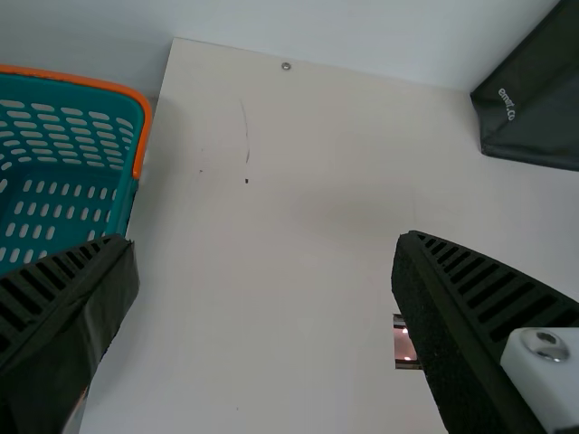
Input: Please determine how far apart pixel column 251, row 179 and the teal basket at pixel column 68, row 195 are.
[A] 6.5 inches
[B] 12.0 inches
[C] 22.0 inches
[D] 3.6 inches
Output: B
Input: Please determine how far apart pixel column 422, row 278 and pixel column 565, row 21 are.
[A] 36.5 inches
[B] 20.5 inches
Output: B
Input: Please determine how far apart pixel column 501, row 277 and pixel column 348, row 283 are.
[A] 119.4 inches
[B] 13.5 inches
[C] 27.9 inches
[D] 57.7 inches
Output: B
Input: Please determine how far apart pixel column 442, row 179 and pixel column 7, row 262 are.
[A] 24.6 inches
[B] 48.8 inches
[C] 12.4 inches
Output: A
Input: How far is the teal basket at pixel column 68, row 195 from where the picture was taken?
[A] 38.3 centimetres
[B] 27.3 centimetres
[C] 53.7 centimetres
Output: C
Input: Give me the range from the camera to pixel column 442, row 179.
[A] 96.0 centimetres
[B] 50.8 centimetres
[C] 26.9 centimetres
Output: B
